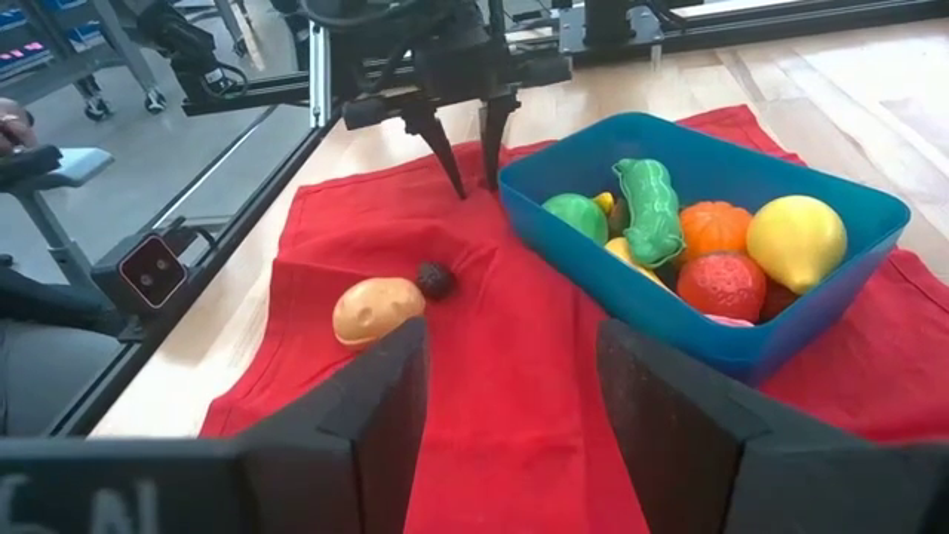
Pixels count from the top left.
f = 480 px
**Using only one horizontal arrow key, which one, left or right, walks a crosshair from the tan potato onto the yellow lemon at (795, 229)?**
right

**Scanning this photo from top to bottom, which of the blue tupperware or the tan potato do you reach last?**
the tan potato

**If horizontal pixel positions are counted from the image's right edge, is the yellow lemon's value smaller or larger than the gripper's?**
smaller

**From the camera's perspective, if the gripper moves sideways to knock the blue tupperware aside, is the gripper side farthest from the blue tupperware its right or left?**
left

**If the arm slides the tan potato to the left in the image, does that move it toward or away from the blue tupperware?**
away from

